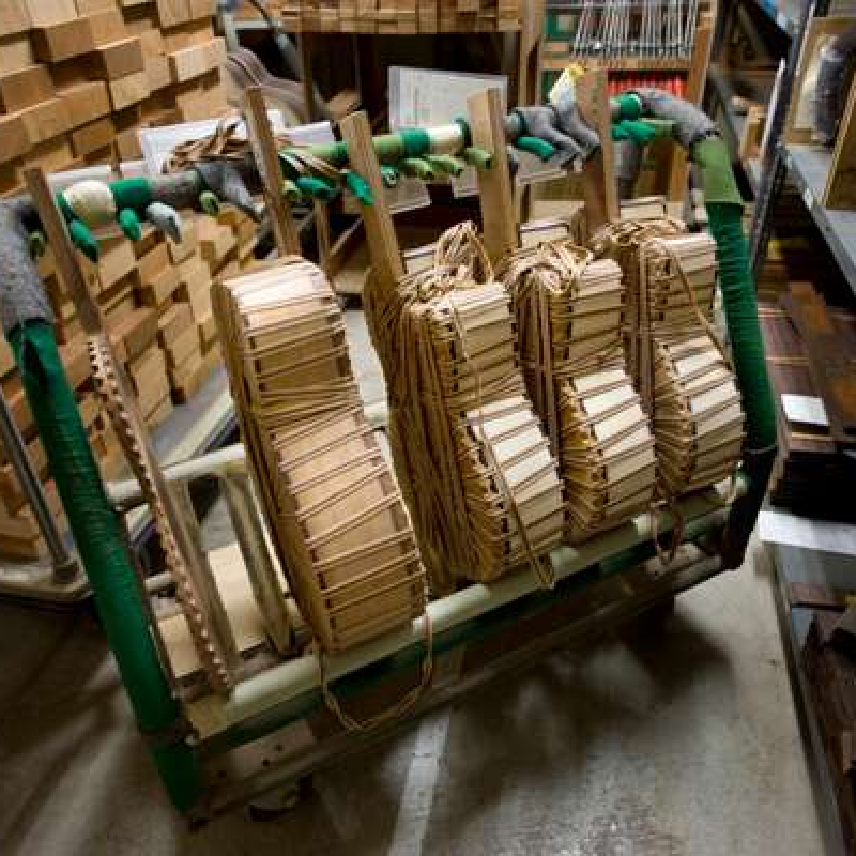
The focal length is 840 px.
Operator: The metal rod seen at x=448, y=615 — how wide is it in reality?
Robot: Just about 3.6 centimetres.
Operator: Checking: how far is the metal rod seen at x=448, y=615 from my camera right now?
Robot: 113.8 centimetres from the camera.
